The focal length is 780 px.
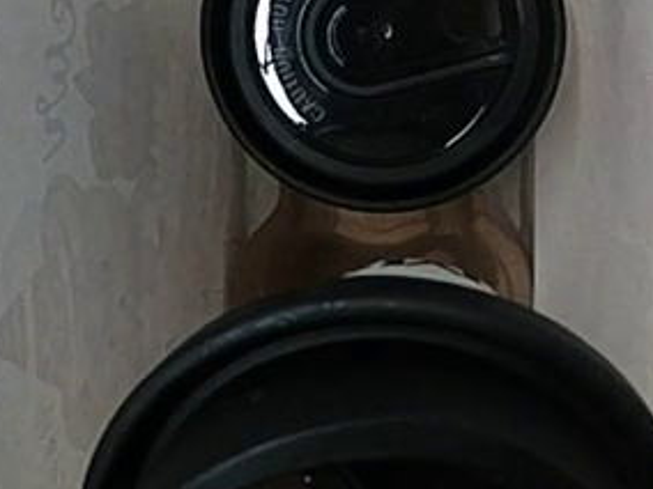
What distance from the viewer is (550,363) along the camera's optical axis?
86 millimetres

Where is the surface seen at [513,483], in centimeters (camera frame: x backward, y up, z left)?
(-7.5, -2.4, -1.9)

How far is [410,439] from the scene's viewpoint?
0.076m

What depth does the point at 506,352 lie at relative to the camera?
8.6cm

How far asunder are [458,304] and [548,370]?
13mm

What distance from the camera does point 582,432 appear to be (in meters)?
0.084

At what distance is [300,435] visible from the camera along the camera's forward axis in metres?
0.077

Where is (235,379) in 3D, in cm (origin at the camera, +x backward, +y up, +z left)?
(-9.0, -1.6, 1.1)

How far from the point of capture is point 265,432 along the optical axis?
0.078 metres

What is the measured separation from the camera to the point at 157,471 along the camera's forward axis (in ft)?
0.271

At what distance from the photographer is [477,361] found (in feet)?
0.285

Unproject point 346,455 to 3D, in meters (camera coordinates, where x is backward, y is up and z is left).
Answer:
(-0.076, -0.021, -0.002)

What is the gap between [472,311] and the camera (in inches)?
3.40
